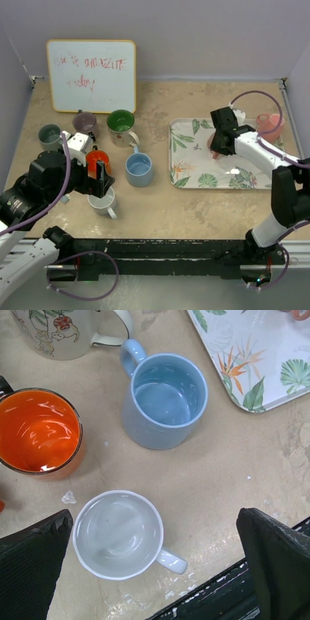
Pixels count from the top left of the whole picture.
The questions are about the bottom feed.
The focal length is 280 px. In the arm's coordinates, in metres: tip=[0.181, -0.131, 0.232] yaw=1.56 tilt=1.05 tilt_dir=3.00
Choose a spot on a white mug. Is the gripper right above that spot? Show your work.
White mug: at (117, 533)
Where the gripper would land: (129, 520)
Offset right in the picture ≈ -0.014 m
Offset up in the picture ≈ -0.016 m
Picture right, in the arm's axes = (cos(yaw), sin(yaw)) = (cos(1.56), sin(1.56)) = (0.011, 1.000)
Picture up, in the arm's axes = (-sin(yaw), cos(yaw)) = (-1.000, 0.011)
Move = offset right × picture right + offset up × picture up = -0.014 × (0.011, 1.000) + (-0.016) × (-1.000, 0.011) = (0.016, -0.014) m
Goal = tip + move = (0.181, -0.131) + (0.016, -0.014) = (0.197, -0.145) m
Length of the move = √(0.016² + (-0.014)²) = 0.021 m
Lined up (within 0.02 m)? 0.021 ≥ 0.02, so no
